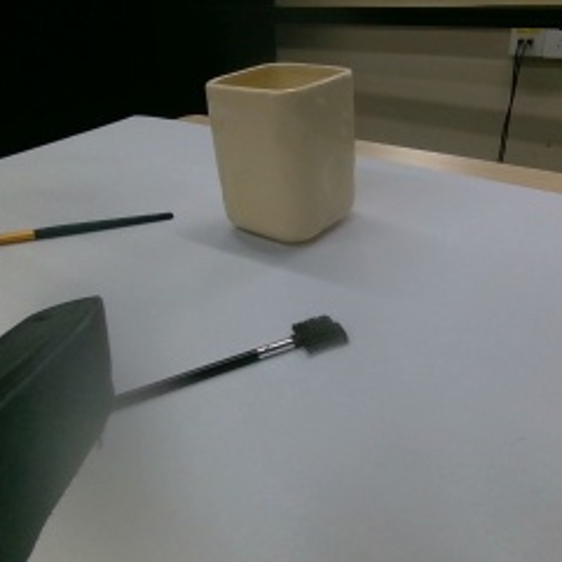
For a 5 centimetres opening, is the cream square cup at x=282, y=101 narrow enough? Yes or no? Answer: no
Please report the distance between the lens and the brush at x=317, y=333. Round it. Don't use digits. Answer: twenty-eight centimetres
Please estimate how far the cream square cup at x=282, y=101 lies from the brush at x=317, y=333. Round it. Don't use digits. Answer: fourteen centimetres
